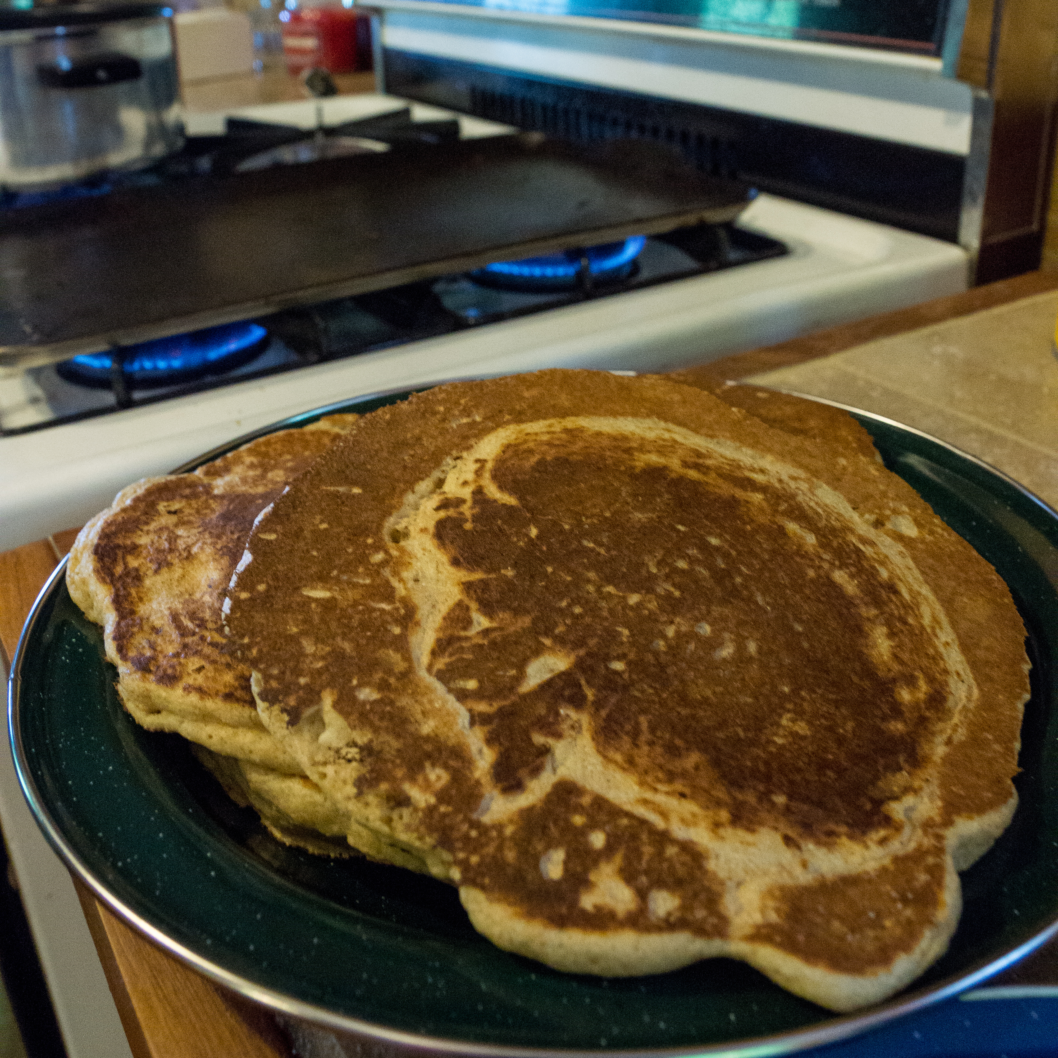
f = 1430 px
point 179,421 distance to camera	39.0 cm
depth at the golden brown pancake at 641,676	30.1 cm
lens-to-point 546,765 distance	29.4 cm
